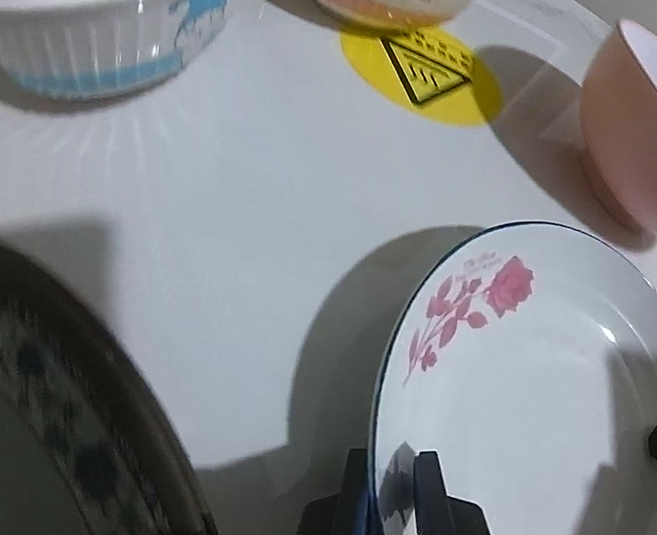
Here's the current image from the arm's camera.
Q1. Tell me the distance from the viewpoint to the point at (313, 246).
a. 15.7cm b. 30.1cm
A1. a

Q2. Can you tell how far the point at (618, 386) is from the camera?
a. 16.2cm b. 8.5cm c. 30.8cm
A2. a

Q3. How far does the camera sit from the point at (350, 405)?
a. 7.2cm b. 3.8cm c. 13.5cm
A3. c

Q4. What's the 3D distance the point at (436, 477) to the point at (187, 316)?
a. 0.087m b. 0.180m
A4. a

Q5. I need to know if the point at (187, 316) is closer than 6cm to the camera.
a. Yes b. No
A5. b

